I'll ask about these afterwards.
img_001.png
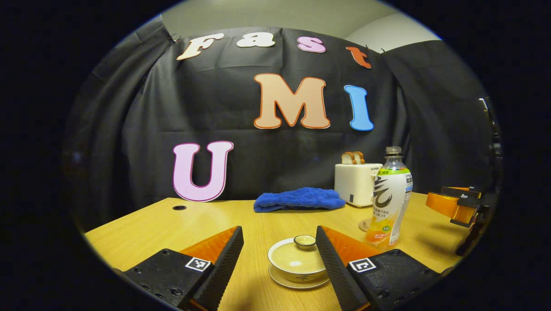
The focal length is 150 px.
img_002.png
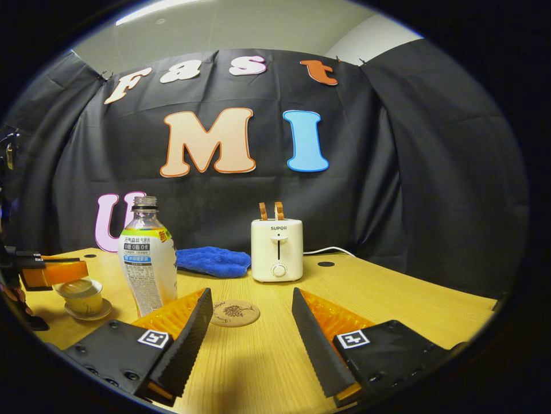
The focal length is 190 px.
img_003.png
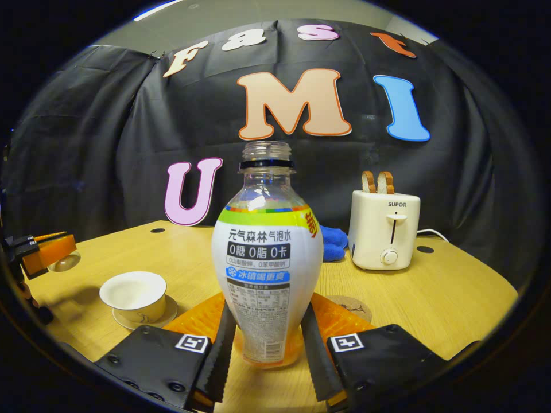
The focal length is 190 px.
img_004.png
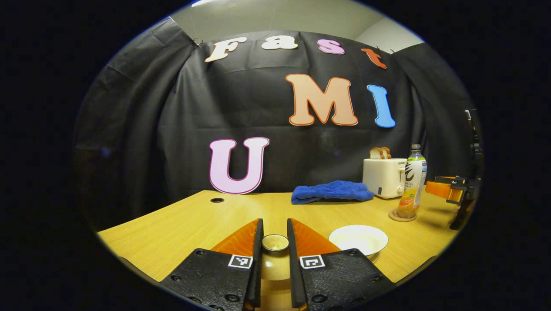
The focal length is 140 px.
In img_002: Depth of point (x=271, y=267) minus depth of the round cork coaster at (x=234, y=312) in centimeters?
Point (x=271, y=267) sits 18.5 cm further back.
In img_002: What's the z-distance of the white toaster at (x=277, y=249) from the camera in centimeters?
Roughly 49.6 cm.
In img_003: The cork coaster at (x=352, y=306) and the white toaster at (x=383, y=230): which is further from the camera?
The white toaster is the farther one.
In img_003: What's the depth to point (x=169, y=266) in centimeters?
Estimated at 38.4 cm.
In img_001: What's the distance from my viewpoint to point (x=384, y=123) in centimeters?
Around 68.5 cm.
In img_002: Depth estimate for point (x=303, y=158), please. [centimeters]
Close to 82.2 cm.
